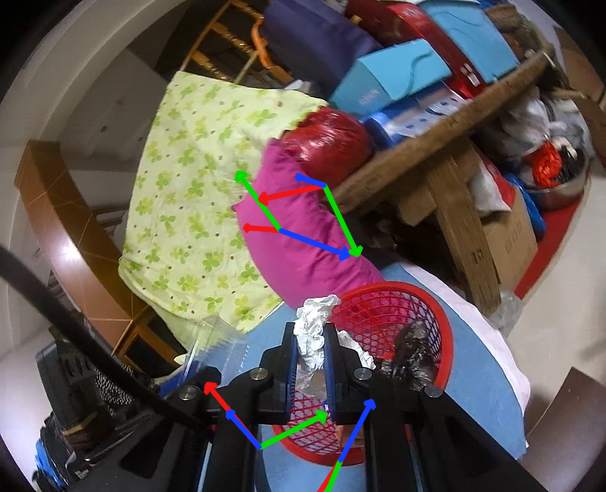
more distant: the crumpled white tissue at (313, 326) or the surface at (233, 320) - The surface at (233, 320).
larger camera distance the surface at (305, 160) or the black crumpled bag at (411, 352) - The surface at (305, 160).
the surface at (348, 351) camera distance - 97 mm.
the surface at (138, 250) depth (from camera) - 1165 mm.
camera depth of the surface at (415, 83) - 325 mm.
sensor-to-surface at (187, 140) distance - 1026 mm.
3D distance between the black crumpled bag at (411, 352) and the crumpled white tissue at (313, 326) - 168 mm.
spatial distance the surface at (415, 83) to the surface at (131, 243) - 1583 mm.
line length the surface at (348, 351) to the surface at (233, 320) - 1073 mm.
